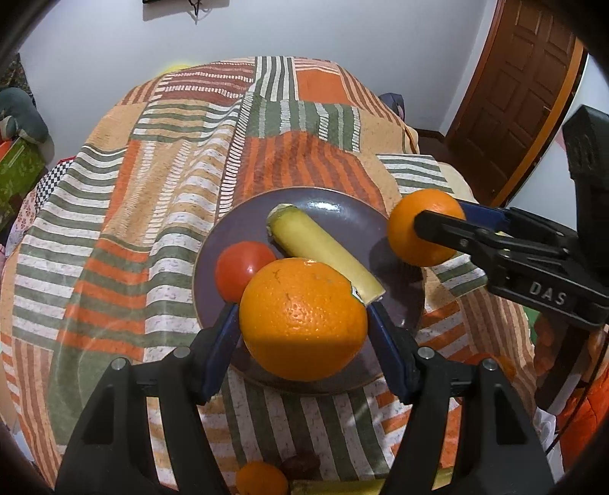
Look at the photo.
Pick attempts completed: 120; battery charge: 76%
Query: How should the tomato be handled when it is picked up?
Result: It should be grasped gently, with light pressure, to avoid bruising or crushing it.
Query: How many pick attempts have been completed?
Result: A total of 120 pick attempts have been completed.
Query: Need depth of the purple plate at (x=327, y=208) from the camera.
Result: About 0.232 meters from the camera.
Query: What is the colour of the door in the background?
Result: Brown
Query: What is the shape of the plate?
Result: Round
